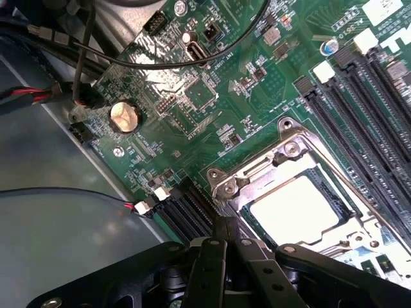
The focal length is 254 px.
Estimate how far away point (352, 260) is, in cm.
16.5
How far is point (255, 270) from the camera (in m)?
0.09
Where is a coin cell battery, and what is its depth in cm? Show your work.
Pixel: (125, 116)
Edges: (115, 103), (136, 128)
Size in pixels = √((136 − 115)² + (128 − 103)²) = 33 px
Physical size ≈ 2.1 cm
Depth = focal length × physical size / size in pixels = 254 × 2.1 / 33 = 16.2 cm
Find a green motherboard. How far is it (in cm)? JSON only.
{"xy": [212, 103], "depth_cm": 15.4}
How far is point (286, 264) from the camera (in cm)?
9.9
